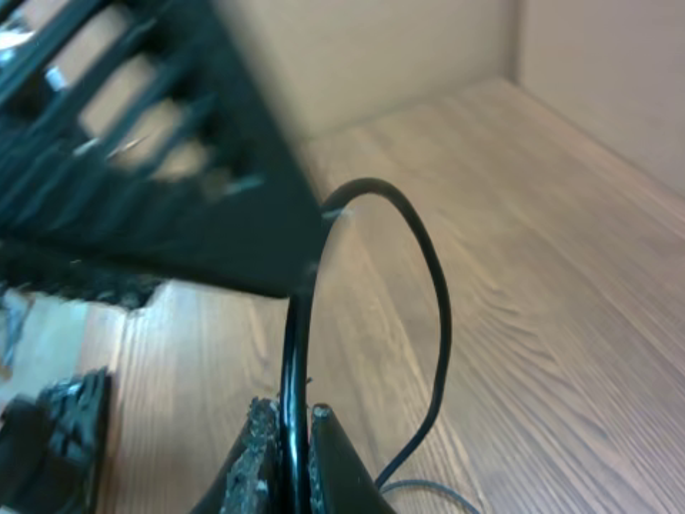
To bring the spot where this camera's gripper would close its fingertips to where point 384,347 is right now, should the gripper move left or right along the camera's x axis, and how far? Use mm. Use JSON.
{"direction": "right", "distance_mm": 54}

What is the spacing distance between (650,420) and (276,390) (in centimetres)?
35.3

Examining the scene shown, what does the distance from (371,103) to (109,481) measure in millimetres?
753

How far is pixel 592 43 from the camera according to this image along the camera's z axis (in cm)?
66.3

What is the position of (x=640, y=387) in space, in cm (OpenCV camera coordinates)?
(27.1, 11.9, 44.3)

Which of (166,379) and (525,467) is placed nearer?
(525,467)

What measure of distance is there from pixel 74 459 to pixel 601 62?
0.813 meters

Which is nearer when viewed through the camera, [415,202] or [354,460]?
[354,460]

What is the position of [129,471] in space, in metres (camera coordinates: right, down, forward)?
(-0.228, 0.230, 0.477)

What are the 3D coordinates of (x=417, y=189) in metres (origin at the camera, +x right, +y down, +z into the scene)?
(0.112, -0.104, 0.717)

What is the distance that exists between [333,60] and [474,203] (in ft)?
1.251

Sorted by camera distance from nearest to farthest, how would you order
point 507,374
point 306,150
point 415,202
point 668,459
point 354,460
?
1. point 354,460
2. point 668,459
3. point 507,374
4. point 415,202
5. point 306,150

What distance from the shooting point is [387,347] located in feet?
1.723

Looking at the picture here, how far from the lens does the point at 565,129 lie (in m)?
0.748

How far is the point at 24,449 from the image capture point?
0.373 meters

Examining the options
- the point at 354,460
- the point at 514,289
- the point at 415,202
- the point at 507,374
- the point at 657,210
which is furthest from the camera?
the point at 415,202

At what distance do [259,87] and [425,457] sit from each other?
1.430ft

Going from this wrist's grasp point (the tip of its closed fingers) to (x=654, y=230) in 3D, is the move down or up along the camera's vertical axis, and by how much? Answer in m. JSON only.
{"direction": "up", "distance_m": 0.066}

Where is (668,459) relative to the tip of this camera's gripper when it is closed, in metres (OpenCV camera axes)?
(0.273, 0.131, 0.304)

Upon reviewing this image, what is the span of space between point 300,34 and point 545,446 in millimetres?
707

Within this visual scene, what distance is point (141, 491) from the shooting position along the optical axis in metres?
0.459

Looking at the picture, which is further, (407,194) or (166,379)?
(407,194)

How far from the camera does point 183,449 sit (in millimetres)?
485

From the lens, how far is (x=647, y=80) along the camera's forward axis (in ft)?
1.949

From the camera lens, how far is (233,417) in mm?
500

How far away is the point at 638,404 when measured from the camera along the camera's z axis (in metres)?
0.433

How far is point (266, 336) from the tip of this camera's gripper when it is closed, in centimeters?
48.8
